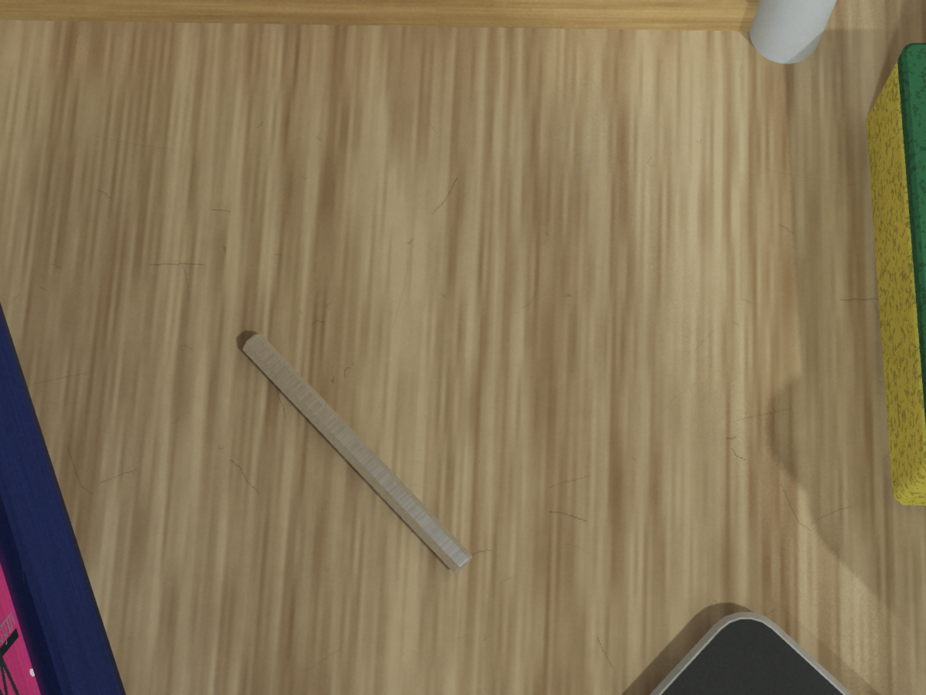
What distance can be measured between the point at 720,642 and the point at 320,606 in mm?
94

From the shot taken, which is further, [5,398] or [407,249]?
[407,249]

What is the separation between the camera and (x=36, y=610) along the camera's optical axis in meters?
0.240

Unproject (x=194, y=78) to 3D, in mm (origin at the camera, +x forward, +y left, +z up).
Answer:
(486, 70, 70)

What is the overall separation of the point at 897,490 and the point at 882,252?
0.060 m

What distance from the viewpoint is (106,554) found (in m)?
0.446

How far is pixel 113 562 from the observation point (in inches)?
17.55

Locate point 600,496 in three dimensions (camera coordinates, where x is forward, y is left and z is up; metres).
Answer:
(0.453, -0.033, -0.036)

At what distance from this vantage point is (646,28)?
49.2cm

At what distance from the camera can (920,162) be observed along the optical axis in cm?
43.7

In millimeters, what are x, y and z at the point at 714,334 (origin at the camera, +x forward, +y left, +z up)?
(466, -63, 3)

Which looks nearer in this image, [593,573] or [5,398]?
[5,398]

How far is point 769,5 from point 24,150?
19.3 cm

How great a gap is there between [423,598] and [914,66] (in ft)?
0.565

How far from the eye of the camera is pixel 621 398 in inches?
18.14

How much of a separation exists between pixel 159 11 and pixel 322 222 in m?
0.071

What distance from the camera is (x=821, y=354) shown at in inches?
18.32

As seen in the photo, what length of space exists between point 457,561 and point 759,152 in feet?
0.438

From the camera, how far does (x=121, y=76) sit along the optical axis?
0.486 m

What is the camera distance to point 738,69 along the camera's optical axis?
489 mm

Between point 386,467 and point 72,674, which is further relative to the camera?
point 386,467
